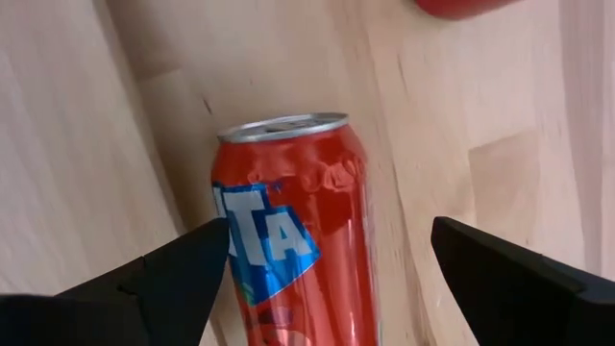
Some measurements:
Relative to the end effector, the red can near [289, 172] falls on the left.
